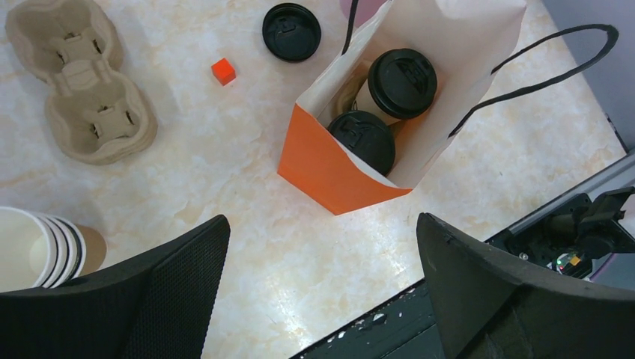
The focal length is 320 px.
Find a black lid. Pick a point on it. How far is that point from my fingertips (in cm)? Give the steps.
Where the fingertips would meet: pixel (322, 221), depth ≈ 14.9 cm
Black lid: pixel (292, 31), depth ≈ 51.6 cm
Forward = object depth - fingertip depth = 51.6 - 14.9 = 36.7 cm
Right of the fingertips ≈ -4.9 cm
Down from the fingertips ≈ -25.6 cm
Total distance = sqrt(forward^2 + right^2 + down^2) = sqrt(36.7^2 + (-4.9)^2 + (-25.6)^2) = 45.0 cm
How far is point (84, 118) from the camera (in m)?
0.410
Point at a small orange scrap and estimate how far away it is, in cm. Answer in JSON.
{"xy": [223, 71], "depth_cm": 47.2}
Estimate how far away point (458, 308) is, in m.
0.104
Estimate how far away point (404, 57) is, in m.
0.363
